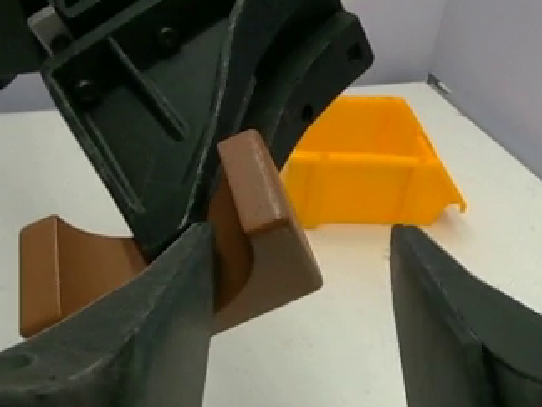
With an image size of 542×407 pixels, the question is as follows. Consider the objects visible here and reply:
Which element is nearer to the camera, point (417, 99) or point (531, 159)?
point (531, 159)

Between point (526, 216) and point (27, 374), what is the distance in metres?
0.668

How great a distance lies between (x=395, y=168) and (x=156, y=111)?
1.384 ft

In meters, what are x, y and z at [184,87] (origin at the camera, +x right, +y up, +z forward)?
(-0.025, 0.033, 0.190)

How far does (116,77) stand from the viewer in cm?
20.0

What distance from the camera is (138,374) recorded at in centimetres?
8.3

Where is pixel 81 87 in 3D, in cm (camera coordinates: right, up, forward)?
(-5.6, 3.5, 19.8)

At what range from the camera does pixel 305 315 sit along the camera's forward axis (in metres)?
0.517

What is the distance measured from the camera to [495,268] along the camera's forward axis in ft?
1.954

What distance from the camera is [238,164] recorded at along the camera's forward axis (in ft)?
0.484

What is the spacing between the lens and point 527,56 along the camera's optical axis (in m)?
0.764

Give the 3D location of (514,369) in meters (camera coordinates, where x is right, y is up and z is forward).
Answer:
(0.025, -0.017, 0.067)

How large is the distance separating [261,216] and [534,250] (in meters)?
0.551

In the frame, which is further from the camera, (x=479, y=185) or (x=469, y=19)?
(x=469, y=19)

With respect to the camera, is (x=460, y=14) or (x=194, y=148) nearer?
(x=194, y=148)

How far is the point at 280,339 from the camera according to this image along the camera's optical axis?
49.4 cm

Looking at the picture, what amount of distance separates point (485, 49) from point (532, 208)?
0.817ft

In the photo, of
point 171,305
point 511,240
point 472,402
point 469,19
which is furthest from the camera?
point 469,19

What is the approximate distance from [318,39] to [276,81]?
0.023 m

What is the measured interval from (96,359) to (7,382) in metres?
0.014

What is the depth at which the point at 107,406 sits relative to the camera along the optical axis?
7.2cm

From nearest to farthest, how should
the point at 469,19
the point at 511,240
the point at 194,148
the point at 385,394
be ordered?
the point at 194,148 < the point at 385,394 < the point at 511,240 < the point at 469,19

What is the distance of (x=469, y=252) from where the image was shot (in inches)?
24.05
